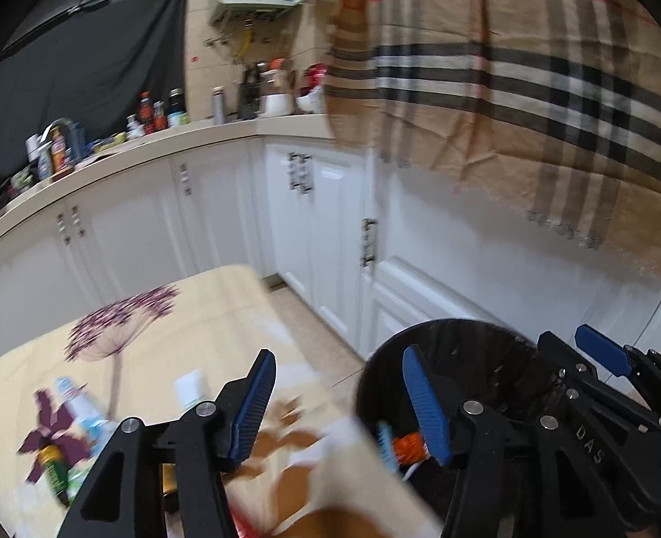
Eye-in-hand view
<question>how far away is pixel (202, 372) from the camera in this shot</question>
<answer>Looks like 19.8 cm.</answer>
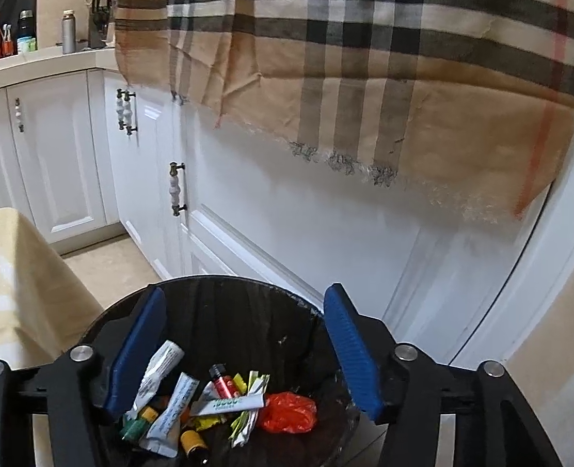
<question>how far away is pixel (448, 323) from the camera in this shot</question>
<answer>Looks like 29.1 cm.</answer>
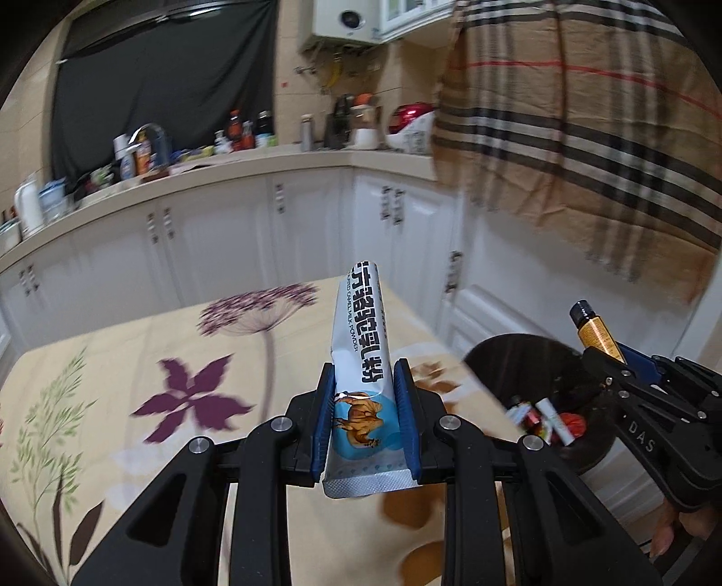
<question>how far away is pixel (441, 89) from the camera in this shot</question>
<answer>Looks like 43.7 cm.</answer>
